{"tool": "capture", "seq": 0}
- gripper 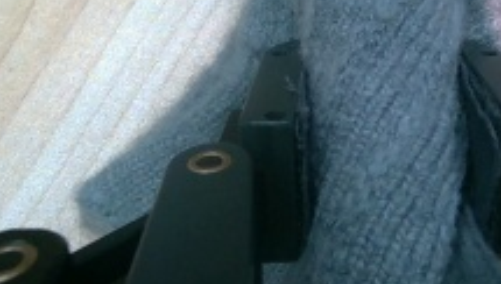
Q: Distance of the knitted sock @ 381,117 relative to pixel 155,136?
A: 56 mm or so.
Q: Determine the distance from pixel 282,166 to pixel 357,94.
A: Looks like 17 mm.
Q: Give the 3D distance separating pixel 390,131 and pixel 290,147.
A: It's about 17 mm.
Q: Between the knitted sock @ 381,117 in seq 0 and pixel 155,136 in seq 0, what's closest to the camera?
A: The knitted sock @ 381,117 in seq 0, by the look of it.
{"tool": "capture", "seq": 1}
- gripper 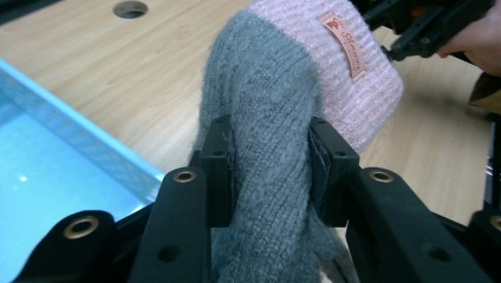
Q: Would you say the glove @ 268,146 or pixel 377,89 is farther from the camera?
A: I think pixel 377,89.
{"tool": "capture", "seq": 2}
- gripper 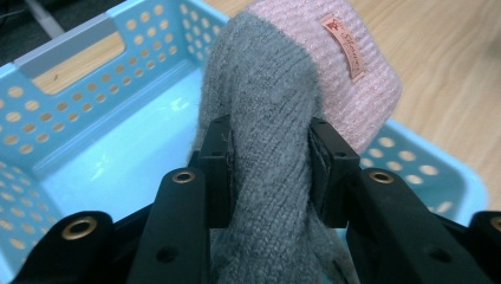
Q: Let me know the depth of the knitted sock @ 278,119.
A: Roughly 91 mm.
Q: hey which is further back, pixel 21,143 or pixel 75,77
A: That would be pixel 75,77.
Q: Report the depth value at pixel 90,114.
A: 248 mm.
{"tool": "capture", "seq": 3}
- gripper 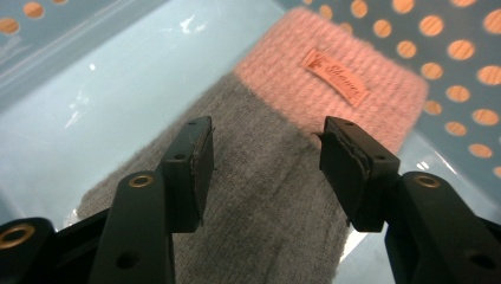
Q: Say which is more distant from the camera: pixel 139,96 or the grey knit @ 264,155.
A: Pixel 139,96 is deeper.
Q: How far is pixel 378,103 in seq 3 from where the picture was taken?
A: It's 119 mm away.
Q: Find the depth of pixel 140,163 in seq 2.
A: It's 240 mm away.
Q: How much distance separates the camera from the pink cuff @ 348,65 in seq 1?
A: It's 119 mm away.
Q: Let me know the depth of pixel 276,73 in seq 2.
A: Roughly 95 mm.
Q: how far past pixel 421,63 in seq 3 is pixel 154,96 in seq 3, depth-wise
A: 33 mm behind.
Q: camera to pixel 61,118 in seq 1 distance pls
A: Approximately 189 mm.
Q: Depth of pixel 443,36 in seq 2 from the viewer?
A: Close to 328 mm.
